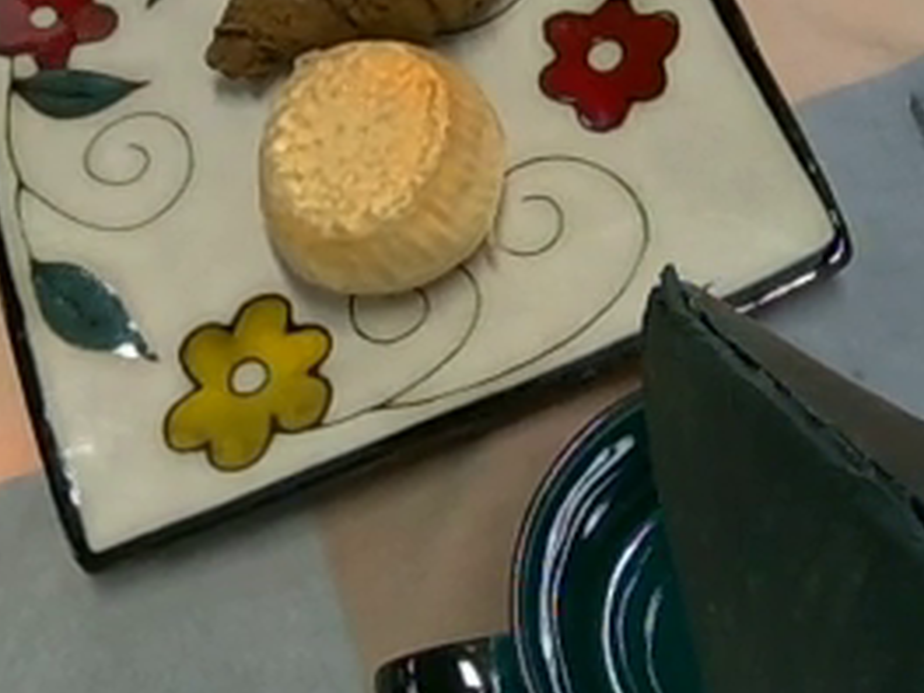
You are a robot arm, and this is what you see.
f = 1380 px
Looking at the round golden bun, how wide is it? Round it.
6 centimetres
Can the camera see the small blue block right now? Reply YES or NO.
NO
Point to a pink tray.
not in view
Point to a square flowered plate.
(722, 183)
Locate a dark mug and estimate the distance from the camera (centimetres).
(610, 649), 25 centimetres
